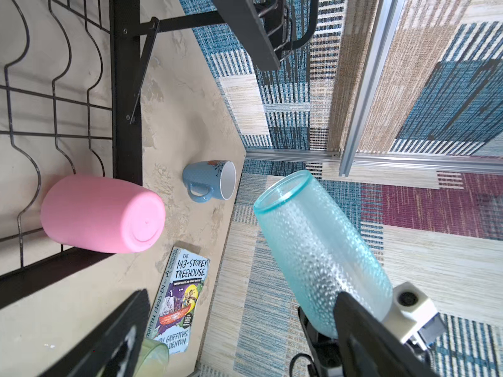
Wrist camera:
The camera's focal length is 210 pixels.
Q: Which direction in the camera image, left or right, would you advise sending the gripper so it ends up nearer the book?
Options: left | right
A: left
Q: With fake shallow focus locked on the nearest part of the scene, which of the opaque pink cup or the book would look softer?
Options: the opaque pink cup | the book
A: the book
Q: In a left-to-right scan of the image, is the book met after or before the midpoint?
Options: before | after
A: before
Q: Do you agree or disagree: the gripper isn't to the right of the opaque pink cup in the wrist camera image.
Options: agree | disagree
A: disagree
